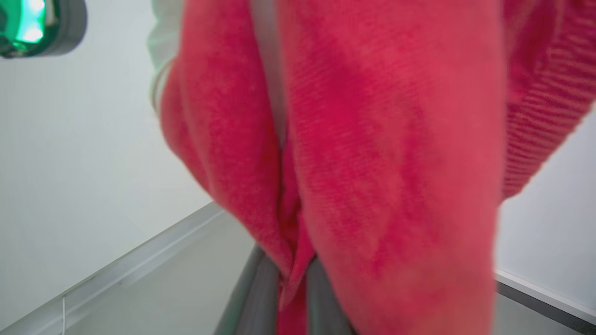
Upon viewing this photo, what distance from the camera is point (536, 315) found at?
17.34 inches

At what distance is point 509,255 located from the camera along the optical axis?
1.581 ft

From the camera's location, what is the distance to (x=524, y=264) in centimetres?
46.7
